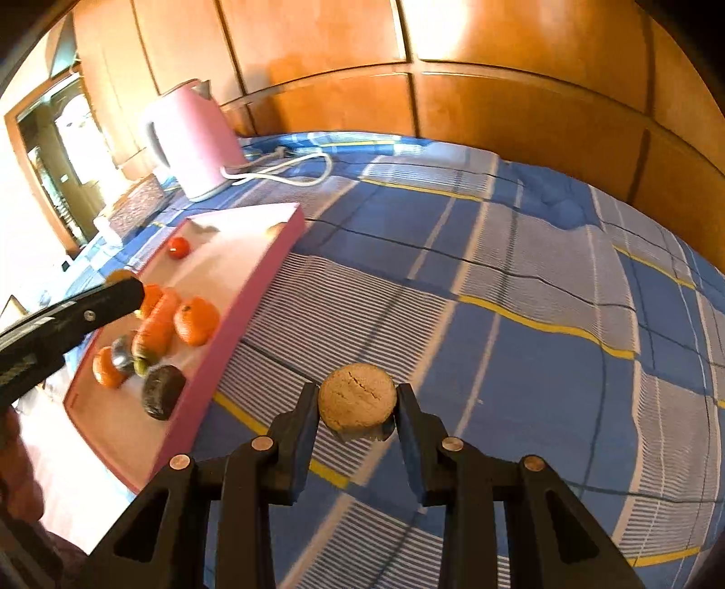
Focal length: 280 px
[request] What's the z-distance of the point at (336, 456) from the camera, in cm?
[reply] ~14.5 centimetres.
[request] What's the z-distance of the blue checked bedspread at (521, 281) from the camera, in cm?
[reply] ~20.6 centimetres.
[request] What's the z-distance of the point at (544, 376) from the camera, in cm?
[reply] ~15.2 centimetres.
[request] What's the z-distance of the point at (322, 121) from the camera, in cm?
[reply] ~44.1 centimetres.
